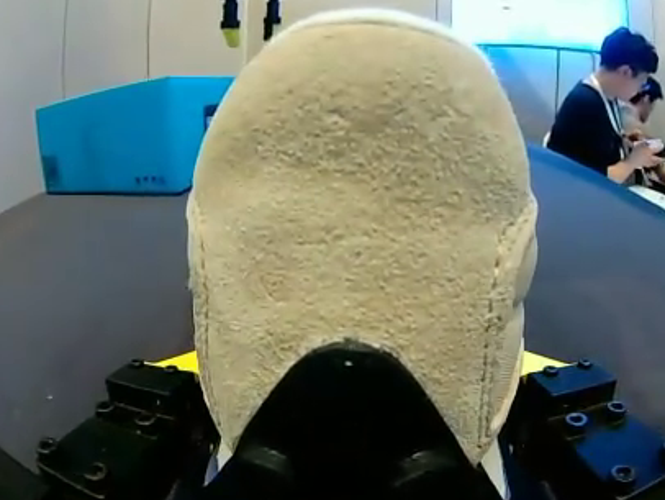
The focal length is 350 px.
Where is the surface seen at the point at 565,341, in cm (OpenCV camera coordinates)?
(11.6, 5.0, 14.3)

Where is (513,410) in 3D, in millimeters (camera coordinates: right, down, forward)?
(45, 43, 74)

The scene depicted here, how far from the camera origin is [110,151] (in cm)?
37.3

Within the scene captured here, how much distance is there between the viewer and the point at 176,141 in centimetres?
36.4

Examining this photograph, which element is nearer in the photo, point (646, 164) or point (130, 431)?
point (130, 431)

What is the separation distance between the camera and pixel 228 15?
0.427m

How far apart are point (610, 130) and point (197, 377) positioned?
1.420 metres

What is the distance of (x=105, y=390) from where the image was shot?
0.122 metres

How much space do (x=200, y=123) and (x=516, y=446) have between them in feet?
1.501

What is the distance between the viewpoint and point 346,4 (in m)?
1.970

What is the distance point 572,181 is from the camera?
0.430 m

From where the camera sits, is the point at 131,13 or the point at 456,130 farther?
the point at 131,13

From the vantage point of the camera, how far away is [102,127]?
358 millimetres

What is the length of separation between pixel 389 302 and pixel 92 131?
48.1 cm

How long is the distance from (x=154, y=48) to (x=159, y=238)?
2.504 meters

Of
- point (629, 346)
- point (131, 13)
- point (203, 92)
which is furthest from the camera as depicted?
point (131, 13)

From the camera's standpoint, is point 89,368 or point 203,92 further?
point 203,92

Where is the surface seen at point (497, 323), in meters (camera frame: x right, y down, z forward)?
(0.029, 0.014, 0.055)

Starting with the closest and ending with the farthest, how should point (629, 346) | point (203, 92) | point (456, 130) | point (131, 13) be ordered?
point (456, 130)
point (629, 346)
point (203, 92)
point (131, 13)

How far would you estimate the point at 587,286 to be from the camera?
18.5cm

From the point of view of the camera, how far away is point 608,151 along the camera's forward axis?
0.946 meters

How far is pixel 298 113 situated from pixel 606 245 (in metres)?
0.307

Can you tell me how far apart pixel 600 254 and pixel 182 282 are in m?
0.313
